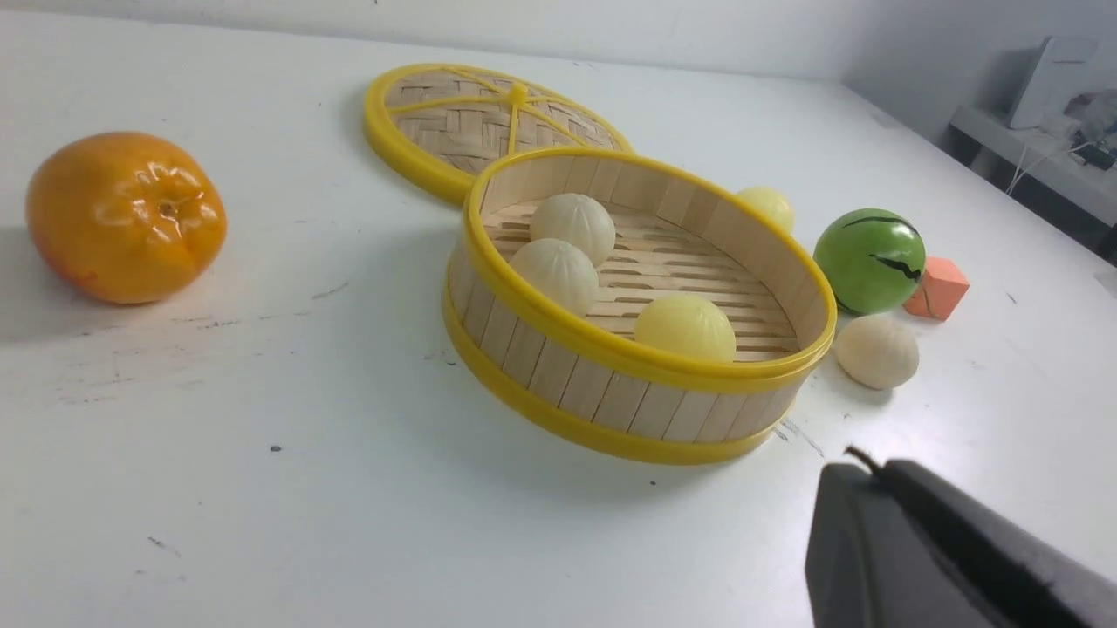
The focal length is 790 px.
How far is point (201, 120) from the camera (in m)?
0.534
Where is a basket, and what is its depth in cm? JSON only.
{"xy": [628, 354], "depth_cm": 36.3}
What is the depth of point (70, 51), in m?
0.554
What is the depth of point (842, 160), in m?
0.852
